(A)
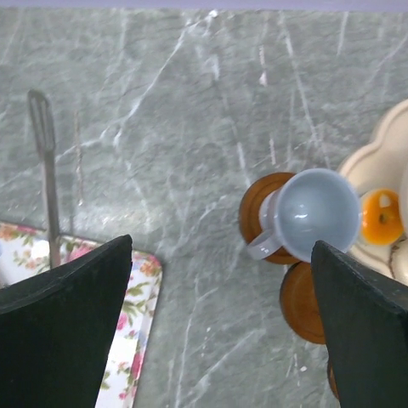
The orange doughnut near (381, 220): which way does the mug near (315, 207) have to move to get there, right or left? right
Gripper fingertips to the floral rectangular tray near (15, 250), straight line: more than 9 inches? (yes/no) yes
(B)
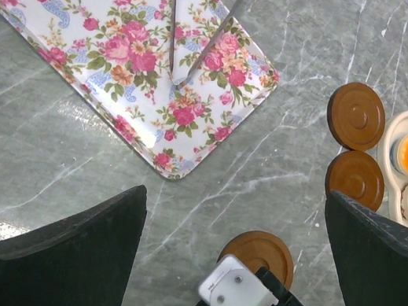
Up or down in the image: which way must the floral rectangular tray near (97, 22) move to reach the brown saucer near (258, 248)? down
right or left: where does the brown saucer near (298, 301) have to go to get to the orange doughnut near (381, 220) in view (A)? right
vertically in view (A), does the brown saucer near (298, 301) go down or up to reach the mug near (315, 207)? up
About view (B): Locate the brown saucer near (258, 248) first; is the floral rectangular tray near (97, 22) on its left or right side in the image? left
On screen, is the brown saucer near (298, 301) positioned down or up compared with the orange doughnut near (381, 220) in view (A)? down
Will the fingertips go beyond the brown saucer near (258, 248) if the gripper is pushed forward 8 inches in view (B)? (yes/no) yes
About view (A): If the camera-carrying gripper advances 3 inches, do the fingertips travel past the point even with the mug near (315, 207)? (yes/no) no
